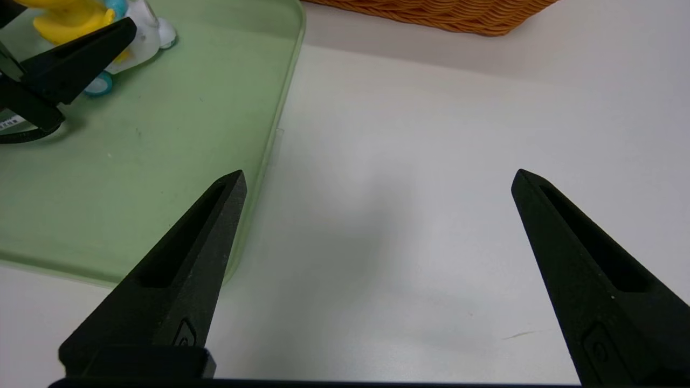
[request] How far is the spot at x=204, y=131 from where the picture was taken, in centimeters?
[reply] 27 cm.
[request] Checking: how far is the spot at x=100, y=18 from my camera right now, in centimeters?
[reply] 24 cm.
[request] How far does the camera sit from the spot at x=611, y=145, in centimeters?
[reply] 28 cm.
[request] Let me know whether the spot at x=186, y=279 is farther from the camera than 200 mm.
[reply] No.
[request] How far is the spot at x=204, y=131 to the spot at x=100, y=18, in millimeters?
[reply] 98 mm.
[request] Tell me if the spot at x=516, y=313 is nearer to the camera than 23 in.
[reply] Yes.
